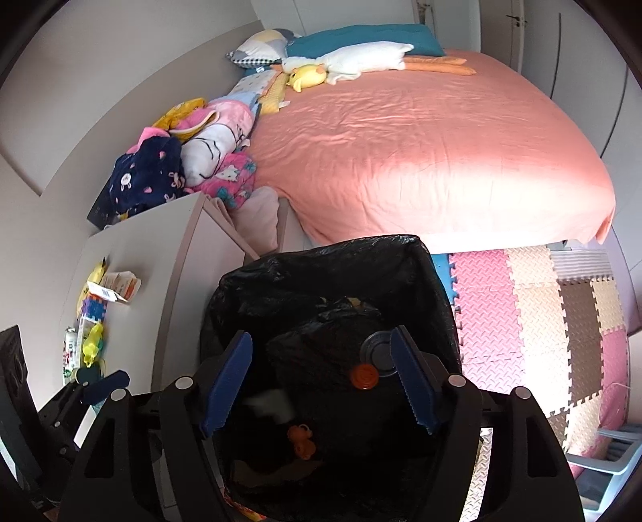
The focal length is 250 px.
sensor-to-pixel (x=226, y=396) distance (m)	0.079
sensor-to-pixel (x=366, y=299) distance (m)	0.474
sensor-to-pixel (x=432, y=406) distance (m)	0.066
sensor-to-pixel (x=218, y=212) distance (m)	0.406
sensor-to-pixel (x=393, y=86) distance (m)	0.890
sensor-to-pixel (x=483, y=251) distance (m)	0.924
